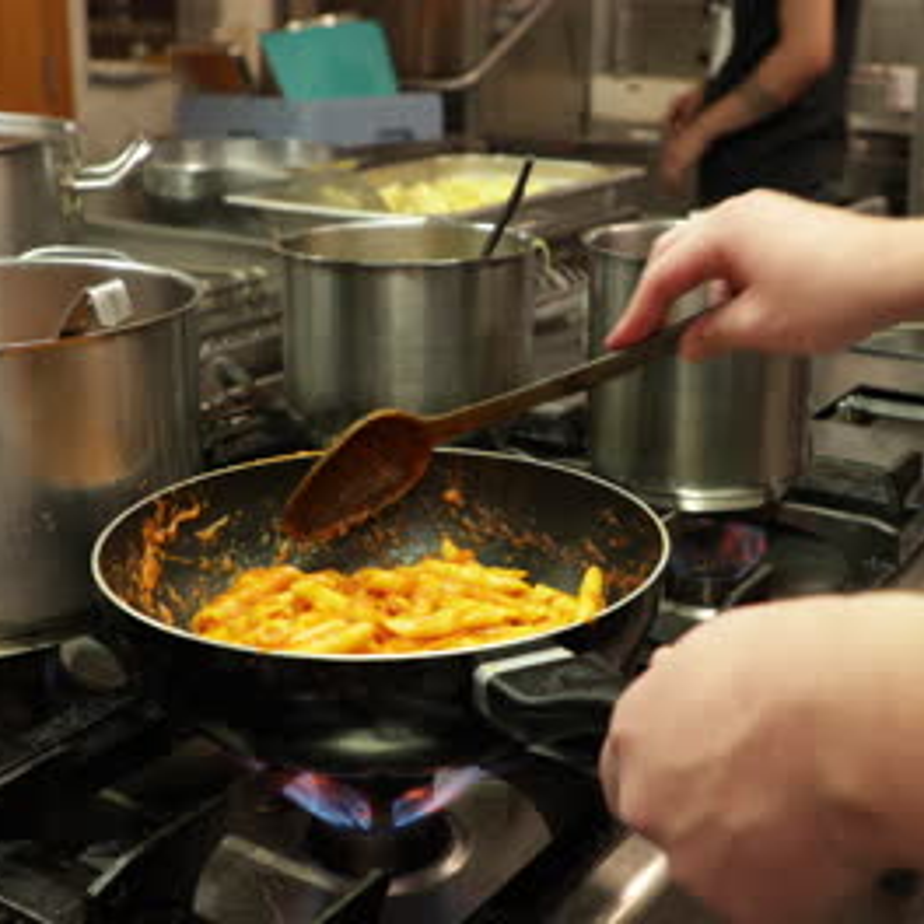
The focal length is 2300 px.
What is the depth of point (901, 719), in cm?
89.6
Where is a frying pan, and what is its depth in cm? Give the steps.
Location: (390, 687)
Endpoints: (110, 610), (649, 617)
Span in pixels = √((649 − 110)² + (617 − 610)²) = 539 px
Real span ≈ 26.5 cm
Depth = focal length × real span / span in pixels = 2300 × 26.5 / 539 = 113.1 cm
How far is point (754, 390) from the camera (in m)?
1.463
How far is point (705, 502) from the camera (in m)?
1.475
